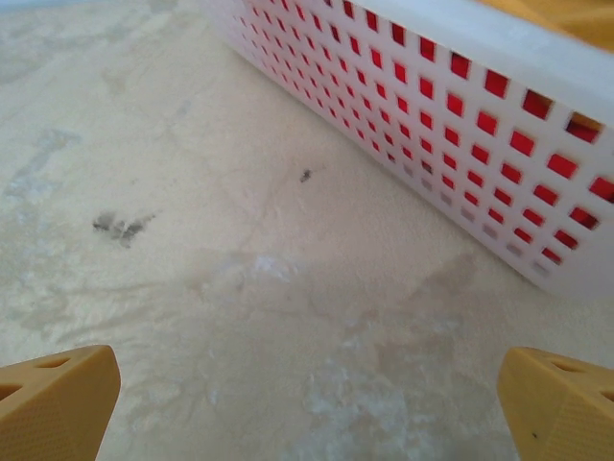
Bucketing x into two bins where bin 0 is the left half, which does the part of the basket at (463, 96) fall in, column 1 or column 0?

Column 1

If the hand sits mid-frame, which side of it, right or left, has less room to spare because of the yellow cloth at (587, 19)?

Right

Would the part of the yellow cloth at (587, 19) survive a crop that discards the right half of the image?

No

